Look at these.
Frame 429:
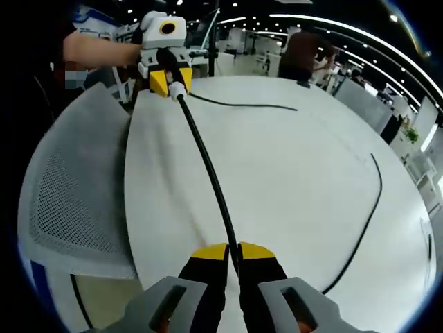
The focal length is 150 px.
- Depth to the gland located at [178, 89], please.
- 15.0cm
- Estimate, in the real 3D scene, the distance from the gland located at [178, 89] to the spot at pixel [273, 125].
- 26.8cm
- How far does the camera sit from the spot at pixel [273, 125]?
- 34.9cm
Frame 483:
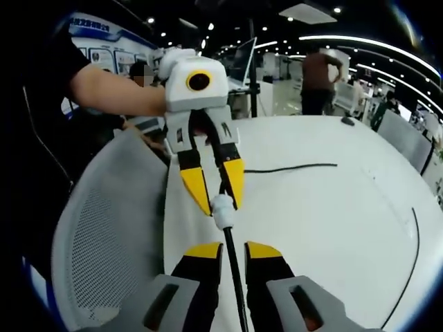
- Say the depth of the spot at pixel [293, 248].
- 20.5cm
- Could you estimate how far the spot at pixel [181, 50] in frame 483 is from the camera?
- 13.1cm
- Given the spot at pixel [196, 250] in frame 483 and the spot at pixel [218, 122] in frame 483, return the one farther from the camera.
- the spot at pixel [218, 122] in frame 483
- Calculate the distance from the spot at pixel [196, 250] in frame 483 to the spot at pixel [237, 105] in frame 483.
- 266.1cm
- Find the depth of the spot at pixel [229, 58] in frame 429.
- 166.8cm
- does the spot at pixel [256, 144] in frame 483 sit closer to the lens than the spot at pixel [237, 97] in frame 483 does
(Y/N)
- Y
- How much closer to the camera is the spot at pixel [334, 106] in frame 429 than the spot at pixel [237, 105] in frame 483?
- 184.2cm
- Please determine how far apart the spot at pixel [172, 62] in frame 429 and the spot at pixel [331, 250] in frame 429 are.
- 38.4cm
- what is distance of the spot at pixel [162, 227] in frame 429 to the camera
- 17.3cm
